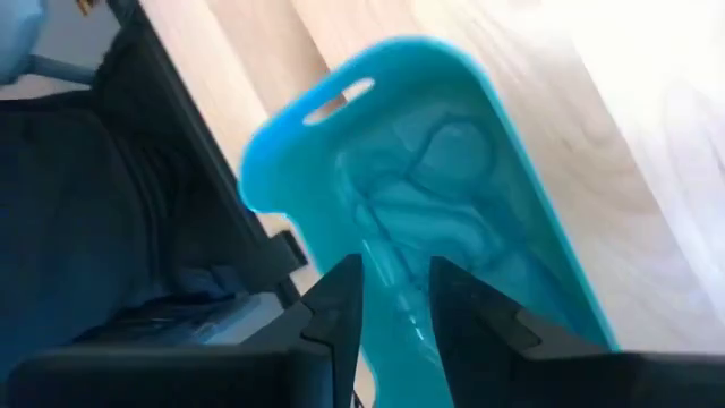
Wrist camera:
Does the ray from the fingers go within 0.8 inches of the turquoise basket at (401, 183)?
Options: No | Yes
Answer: Yes
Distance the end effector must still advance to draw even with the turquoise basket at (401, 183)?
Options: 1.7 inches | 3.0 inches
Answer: 3.0 inches
